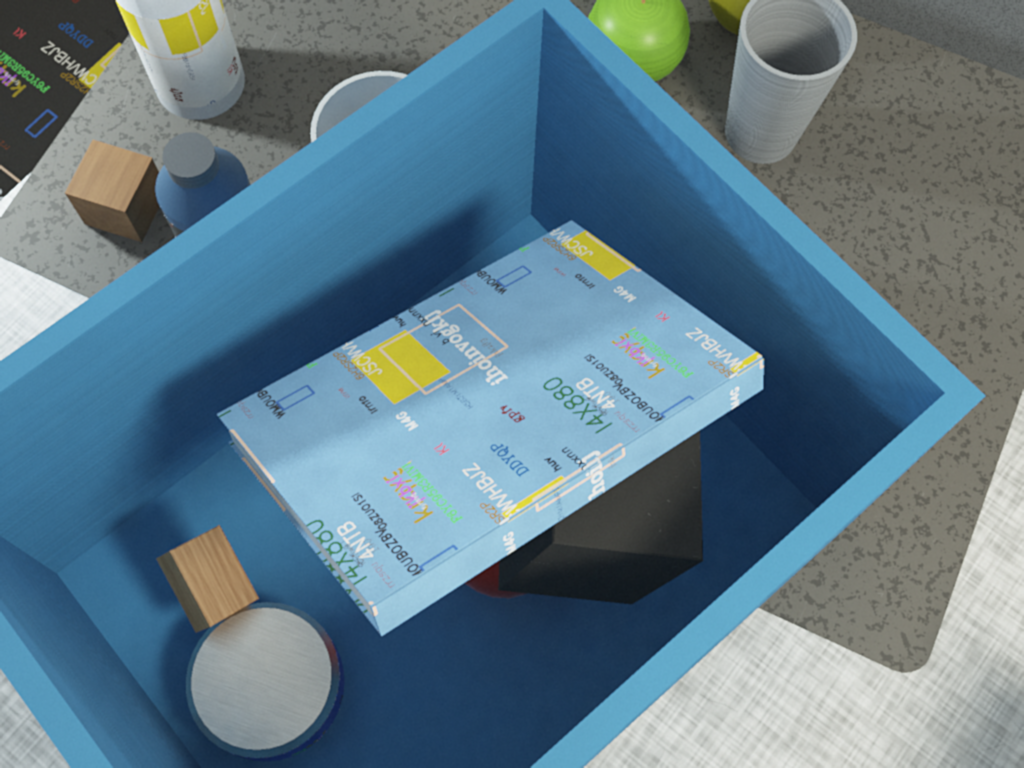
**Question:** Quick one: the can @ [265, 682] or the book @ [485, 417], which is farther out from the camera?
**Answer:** the can

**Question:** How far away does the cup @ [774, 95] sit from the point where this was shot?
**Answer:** 771 millimeters

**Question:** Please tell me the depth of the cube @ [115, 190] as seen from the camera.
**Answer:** 795 millimeters

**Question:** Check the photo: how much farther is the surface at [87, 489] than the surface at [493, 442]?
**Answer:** 126 millimeters

